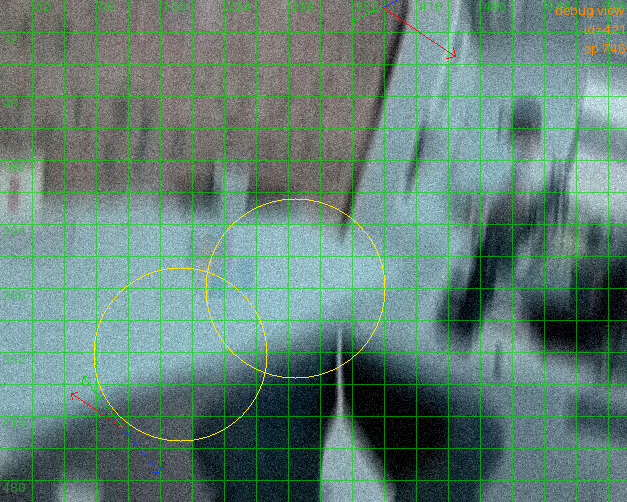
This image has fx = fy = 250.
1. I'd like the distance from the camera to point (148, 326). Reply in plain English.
The camera is separated from point (148, 326) by 12.4 inches.
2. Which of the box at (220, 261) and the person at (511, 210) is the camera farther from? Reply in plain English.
Checking the box at (220, 261) against the person at (511, 210), the farther from the camera turns out to be the person.
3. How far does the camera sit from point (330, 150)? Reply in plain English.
Point (330, 150) sits 45.4 inches from the camera.
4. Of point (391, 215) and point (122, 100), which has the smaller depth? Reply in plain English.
When point (391, 215) and point (122, 100) are compared by distance to the camera, the closer is point (122, 100).
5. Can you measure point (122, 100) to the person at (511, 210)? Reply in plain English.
The actual distance between point (122, 100) and the person at (511, 210) is close to 70.0 inches.
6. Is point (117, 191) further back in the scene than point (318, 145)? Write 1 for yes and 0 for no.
0
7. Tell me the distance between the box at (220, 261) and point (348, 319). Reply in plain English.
Going straight from the box at (220, 261) to point (348, 319) covers 19.0 inches.
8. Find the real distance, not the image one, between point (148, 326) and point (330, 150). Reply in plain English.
The distance from point (148, 326) to point (330, 150) is 42.3 inches.
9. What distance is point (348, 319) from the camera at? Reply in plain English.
Measured from the camera, point (348, 319) is 31.5 inches away.
